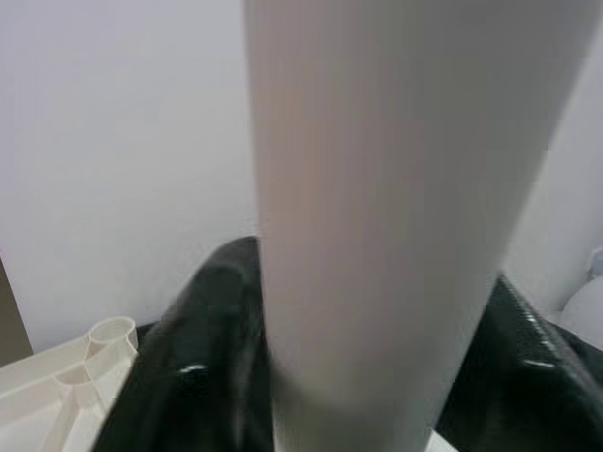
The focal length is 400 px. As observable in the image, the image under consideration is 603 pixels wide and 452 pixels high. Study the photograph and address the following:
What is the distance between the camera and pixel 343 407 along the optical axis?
0.06m

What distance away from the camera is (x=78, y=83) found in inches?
16.99

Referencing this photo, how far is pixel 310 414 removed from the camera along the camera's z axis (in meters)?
0.06

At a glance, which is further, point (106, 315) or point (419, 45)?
point (106, 315)

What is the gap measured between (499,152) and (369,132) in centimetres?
1.8

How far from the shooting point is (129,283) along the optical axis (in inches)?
20.22

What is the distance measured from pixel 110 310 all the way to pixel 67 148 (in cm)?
21.1

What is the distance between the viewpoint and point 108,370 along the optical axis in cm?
51.4

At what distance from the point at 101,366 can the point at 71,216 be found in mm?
204

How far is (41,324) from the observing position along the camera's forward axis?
1.535 feet

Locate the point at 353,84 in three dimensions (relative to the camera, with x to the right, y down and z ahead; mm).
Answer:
(7, -18, 51)

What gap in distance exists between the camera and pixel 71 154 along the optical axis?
44.8 centimetres

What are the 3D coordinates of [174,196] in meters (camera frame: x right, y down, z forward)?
(-0.169, -0.039, 0.517)

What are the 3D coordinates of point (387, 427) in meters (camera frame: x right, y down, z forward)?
(0.014, 0.033, 0.063)

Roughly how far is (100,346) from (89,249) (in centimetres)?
13.3

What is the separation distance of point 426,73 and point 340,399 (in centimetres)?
4.8

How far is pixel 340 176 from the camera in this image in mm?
56

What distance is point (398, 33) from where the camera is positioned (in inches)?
1.84

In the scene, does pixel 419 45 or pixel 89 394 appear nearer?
pixel 419 45

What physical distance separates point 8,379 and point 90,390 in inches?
3.96

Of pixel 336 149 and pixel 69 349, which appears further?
pixel 69 349
